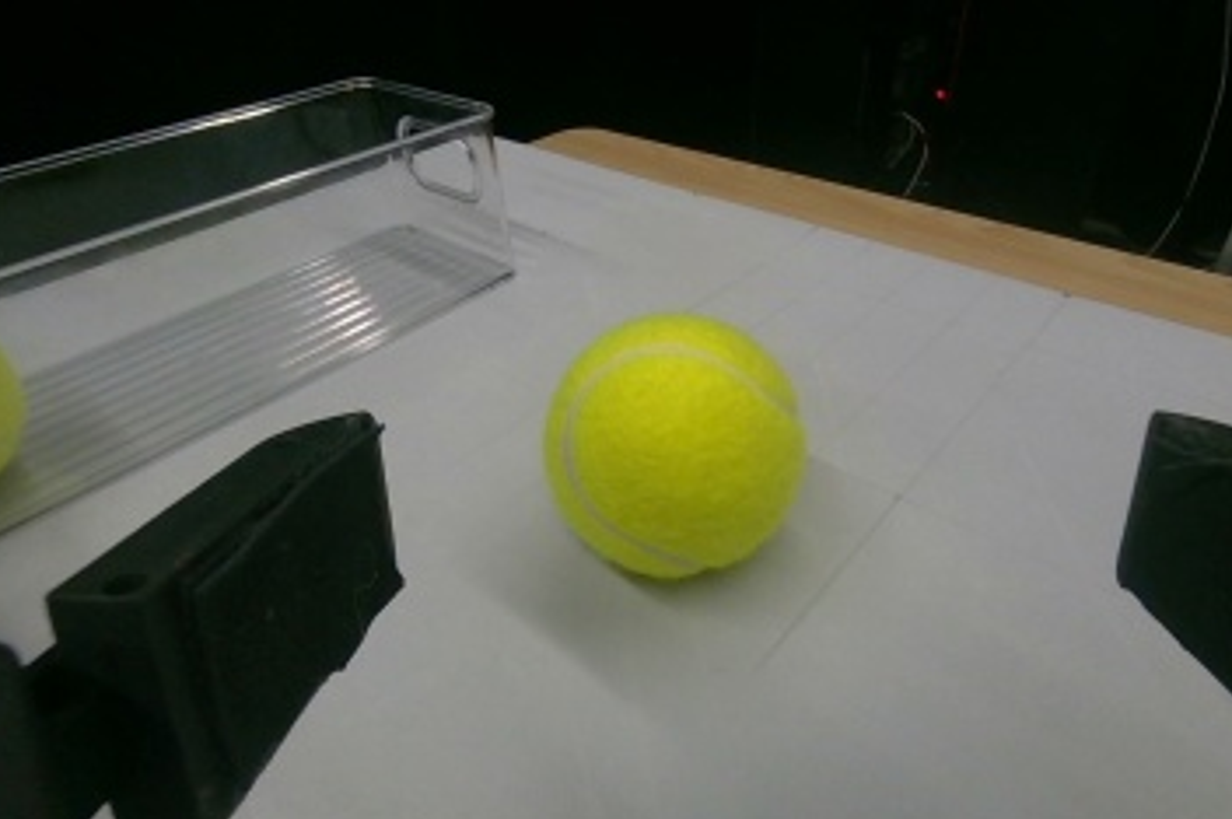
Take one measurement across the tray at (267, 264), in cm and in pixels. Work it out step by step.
Real size: about 17.2 cm
Edges: (9, 353), (504, 226)
Apparent size = sqrt((504 - 9)^2 + (353 - 226)^2) = 511 px
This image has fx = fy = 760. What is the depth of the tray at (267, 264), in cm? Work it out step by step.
Depth = focal length * real size / apparent size = 760 * 17.2 / 511 = 25.6 cm
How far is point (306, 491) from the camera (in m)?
0.072
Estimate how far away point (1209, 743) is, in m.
0.160
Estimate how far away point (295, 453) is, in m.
0.077
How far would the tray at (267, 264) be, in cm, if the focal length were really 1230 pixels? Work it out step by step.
Depth = focal length * real size / apparent size = 1230 * 17.2 / 511 = 41.4 cm
